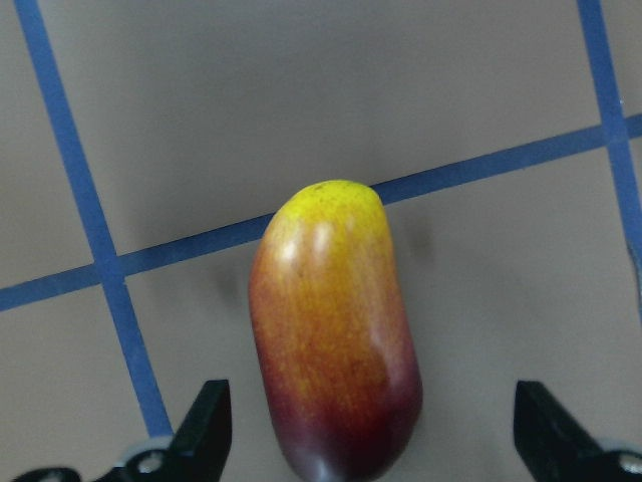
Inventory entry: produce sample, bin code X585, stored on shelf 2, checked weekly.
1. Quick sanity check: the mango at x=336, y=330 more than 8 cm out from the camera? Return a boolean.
true
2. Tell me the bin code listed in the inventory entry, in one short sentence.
The bin code is X585.
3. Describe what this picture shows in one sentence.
A glossy, elongated fruit-like object that fades from yellow at one end to dark red at the other lies on a pale surface crossed by blue lines, with two dark gripper fingers at the bottom edge.
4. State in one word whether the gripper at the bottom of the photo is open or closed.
Open
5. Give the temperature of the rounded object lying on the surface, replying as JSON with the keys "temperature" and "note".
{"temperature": null, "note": "The temperature can't be told from a photo."}
